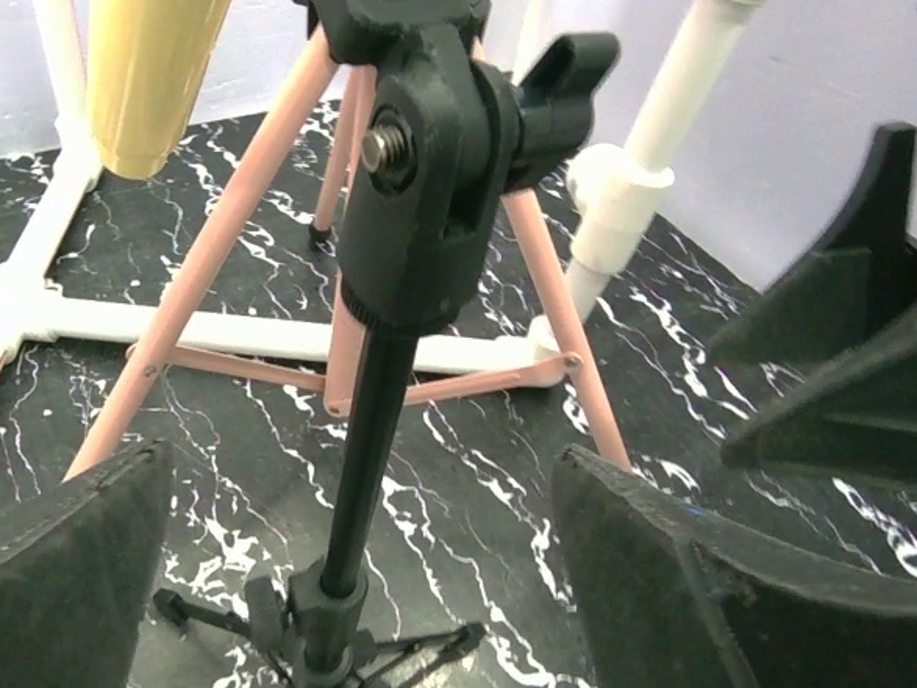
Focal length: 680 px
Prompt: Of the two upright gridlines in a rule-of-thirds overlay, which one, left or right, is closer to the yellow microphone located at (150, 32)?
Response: left

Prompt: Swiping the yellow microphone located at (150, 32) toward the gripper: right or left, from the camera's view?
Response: right

